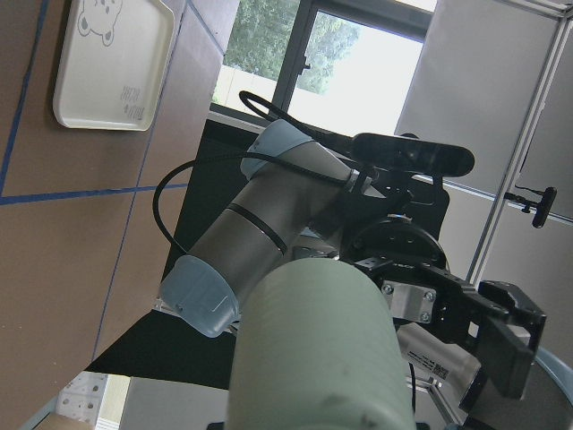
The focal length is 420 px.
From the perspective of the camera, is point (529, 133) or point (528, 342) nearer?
point (528, 342)

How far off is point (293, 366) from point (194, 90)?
1.035 m

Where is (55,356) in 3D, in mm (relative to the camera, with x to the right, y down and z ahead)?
(-410, 246, 737)

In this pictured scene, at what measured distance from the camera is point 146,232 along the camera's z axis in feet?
3.353

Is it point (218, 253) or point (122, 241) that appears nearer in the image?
point (218, 253)

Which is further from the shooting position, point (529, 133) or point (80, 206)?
point (529, 133)

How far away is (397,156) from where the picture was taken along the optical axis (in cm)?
33.5

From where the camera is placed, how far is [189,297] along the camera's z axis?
1.285ft

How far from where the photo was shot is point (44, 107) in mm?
505

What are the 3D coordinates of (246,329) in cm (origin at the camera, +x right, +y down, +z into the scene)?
(-1.5, 4.1, 15.3)

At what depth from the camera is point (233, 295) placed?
39.3 cm

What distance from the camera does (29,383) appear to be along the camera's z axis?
67.2 cm

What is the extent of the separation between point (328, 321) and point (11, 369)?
25.63 inches

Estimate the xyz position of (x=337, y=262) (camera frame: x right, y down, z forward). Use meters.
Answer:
(0.021, 0.018, 0.172)

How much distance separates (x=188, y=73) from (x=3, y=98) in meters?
0.584

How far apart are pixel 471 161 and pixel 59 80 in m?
0.478

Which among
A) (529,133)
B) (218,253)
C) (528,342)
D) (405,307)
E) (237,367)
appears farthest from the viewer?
(529,133)

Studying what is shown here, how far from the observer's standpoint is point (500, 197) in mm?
1219

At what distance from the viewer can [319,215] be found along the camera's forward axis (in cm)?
42.3

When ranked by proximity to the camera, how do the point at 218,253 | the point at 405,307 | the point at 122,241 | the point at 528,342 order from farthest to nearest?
the point at 122,241, the point at 218,253, the point at 405,307, the point at 528,342

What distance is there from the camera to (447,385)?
536 millimetres

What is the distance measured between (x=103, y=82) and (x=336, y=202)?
420mm

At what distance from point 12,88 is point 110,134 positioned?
0.247 metres
